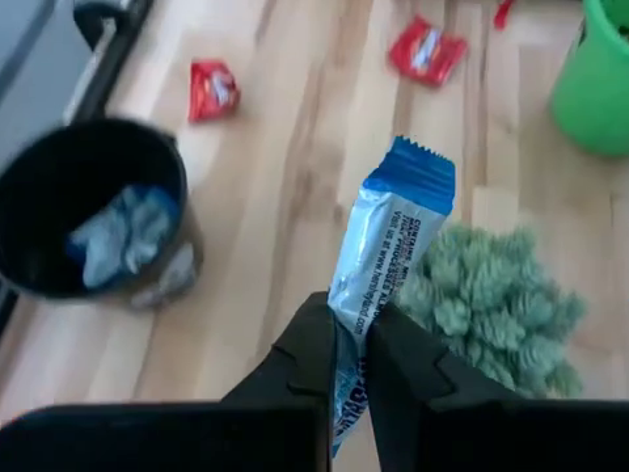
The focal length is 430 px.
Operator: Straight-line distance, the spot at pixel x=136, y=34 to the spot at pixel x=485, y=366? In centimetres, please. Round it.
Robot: 52
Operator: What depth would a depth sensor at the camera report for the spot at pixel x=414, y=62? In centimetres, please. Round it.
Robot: 47
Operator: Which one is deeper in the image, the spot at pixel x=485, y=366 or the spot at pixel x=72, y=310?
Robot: spot at pixel x=72, y=310
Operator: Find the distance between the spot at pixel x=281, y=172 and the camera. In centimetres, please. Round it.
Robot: 43
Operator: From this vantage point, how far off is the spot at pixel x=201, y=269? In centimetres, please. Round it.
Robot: 39
